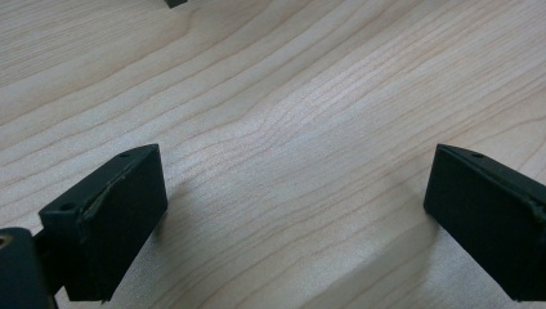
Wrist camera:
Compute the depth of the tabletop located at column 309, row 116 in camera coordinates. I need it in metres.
The tabletop located at column 309, row 116 sits about 0.144 m away.

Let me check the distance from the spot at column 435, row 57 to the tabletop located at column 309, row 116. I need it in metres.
0.086 m or so.

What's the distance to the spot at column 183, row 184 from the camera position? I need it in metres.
0.128 m or so.

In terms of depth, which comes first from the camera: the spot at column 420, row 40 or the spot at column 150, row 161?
The spot at column 150, row 161 is closer.

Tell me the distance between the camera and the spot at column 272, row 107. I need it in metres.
It's 0.145 m away.

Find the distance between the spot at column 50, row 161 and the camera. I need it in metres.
The depth is 0.131 m.

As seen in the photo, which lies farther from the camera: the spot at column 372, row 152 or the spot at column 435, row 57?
the spot at column 435, row 57

